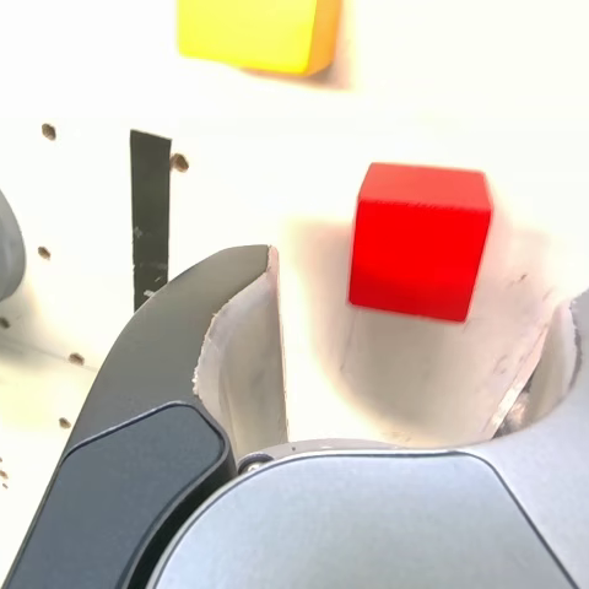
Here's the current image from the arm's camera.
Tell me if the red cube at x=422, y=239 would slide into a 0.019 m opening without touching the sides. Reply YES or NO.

NO

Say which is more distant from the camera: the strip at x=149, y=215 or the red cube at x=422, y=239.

strip

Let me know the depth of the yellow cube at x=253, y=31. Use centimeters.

13.1

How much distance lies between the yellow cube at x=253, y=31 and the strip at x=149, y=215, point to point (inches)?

4.3

